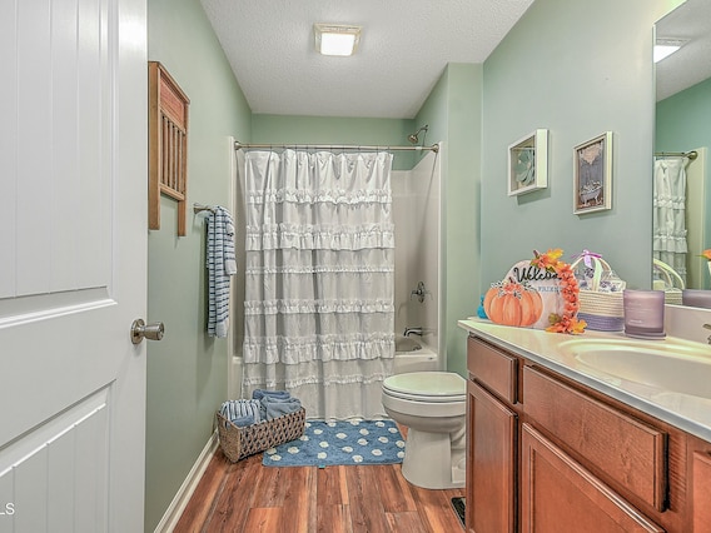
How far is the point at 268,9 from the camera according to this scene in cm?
212

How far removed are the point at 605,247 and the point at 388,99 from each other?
2.19 m

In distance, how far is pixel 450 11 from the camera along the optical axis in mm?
2153

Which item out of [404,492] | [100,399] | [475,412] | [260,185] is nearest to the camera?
[100,399]

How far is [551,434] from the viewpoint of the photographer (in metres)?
1.05

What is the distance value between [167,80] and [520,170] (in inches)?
66.5

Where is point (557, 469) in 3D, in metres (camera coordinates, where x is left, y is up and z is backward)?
(-0.48, -0.48, -1.00)

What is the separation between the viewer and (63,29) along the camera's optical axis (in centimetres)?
66

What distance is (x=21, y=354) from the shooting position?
0.58m

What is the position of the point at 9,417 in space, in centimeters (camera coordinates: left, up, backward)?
(46, -20, -56)

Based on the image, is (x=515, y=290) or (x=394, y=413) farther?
(x=394, y=413)

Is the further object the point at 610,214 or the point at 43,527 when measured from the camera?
the point at 610,214

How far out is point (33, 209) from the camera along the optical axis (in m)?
0.60

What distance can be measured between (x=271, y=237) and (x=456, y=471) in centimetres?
175

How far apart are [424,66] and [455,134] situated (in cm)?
50

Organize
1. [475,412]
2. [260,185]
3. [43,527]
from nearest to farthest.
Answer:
[43,527], [475,412], [260,185]

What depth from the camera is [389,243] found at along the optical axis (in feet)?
9.40

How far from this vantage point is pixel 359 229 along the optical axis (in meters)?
2.85

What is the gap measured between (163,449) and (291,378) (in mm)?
1240

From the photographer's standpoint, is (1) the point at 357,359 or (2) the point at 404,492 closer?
(2) the point at 404,492

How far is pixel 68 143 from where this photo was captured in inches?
26.7

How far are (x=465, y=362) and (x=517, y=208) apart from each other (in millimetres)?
980

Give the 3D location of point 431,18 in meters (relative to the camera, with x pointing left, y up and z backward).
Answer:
(-0.40, 1.30, -2.20)
